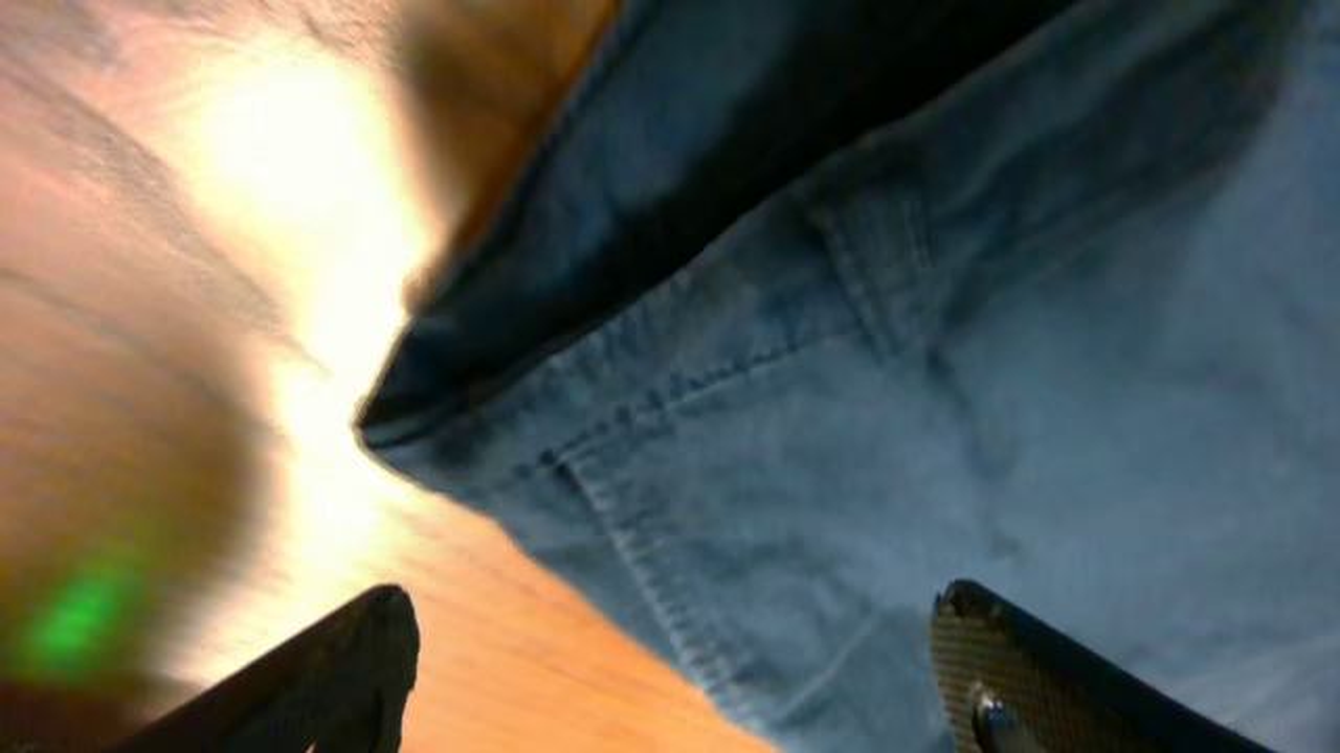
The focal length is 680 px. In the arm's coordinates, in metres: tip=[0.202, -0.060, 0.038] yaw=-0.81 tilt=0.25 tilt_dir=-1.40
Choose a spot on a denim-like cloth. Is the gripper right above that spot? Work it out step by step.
Denim-like cloth: at (876, 333)
Spot straight below the gripper: (620, 412)
Offset right in the image ≈ 0.053 m
Offset up in the image ≈ 0.011 m
Image right, in the arm's axes = (cos(yaw), sin(yaw)) = (cos(-0.81), sin(-0.81)) = (0.689, -0.724)
Image up, in the arm's axes = (-sin(yaw), cos(yaw)) = (0.724, 0.689)
Move = offset right × image right + offset up × image up = 0.053 × (0.689, -0.724) + 0.011 × (0.724, 0.689) = (0.044, -0.031) m
Target = tip + move = (0.202, -0.060) + (0.044, -0.031) = (0.246, -0.091) m
Length of the move = √(0.044² + (-0.031)²) = 0.054 m
Lined up (within 0.02 m)? 0.054 ≥ 0.02, so no
